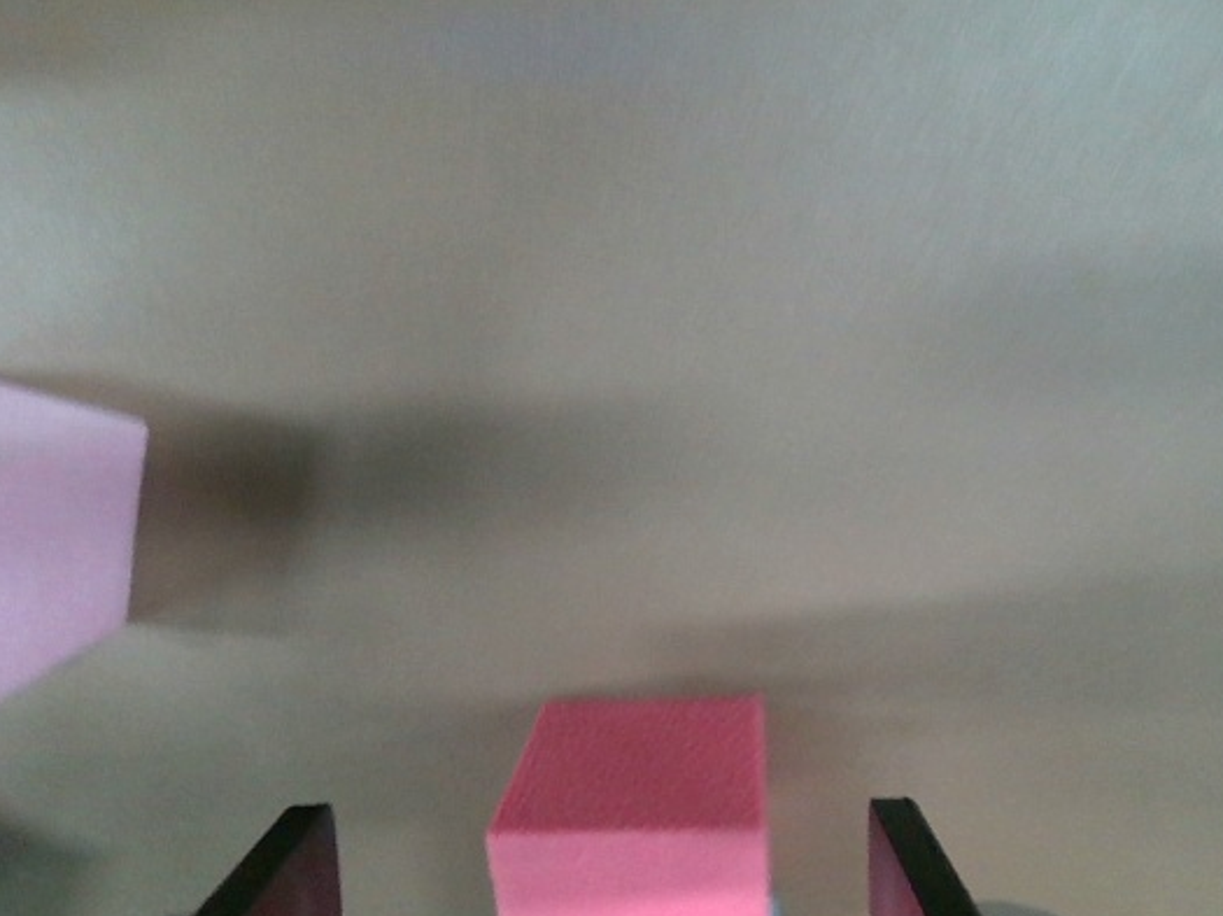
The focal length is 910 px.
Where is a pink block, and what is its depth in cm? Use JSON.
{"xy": [26, 478], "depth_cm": 20.1}
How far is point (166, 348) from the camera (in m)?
0.233
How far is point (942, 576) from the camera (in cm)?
23.2
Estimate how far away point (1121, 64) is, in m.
0.200
